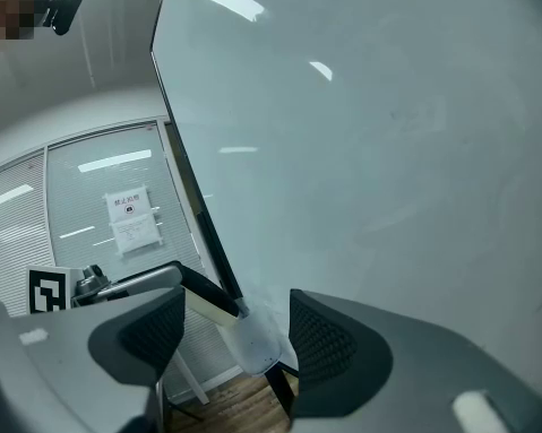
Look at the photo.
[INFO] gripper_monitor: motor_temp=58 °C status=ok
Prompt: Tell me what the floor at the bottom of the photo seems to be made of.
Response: Wood or wood-look planks

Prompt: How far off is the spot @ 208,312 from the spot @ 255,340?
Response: 2.9 in

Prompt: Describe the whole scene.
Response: Two dark, textured gripper fingers reach in from the bottom toward a large, glossy white board that fills the right side. On the left, behind the board, are glass panels with blinds and printed notices, and a black-and-white square marker is visible near the gripper. Ceiling lights reflect off the shiny surfaces.

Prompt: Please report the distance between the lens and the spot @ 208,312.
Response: 7.3 in

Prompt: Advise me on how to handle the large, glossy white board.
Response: Touch it gently and keep hard gripper edges from scraping its glossy surface.

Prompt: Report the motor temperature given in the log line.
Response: The motor temperature is 58 °C.

